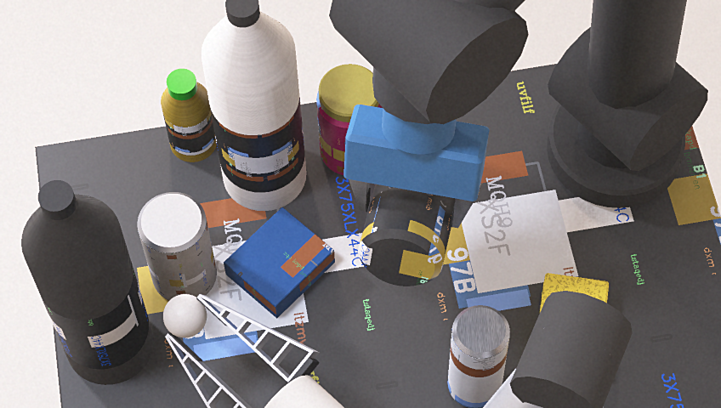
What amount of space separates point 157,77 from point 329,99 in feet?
3.833

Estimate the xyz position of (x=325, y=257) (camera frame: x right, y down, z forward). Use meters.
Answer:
(-0.035, 0.054, 1.690)

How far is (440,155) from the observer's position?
1408mm

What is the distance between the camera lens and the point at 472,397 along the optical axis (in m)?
1.613

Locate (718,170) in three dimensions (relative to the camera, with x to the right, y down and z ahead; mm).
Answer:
(574, -54, 2691)

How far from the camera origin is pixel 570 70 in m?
1.649

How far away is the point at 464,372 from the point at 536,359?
1.122 ft

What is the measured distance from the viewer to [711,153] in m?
2.706

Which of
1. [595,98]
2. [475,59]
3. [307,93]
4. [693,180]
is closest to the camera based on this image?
[475,59]

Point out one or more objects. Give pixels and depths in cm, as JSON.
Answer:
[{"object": "jar", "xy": [405, 235], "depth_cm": 145.3}, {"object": "ball", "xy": [184, 315], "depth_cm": 151.4}]

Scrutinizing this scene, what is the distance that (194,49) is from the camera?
2815 millimetres

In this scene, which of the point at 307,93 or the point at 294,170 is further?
the point at 307,93

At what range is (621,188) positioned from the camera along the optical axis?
1716 mm

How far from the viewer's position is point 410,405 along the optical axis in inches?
64.79

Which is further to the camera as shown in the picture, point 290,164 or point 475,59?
point 290,164

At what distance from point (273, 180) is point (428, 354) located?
0.769 feet

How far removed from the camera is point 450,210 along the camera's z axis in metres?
1.501

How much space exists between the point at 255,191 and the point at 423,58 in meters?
0.475
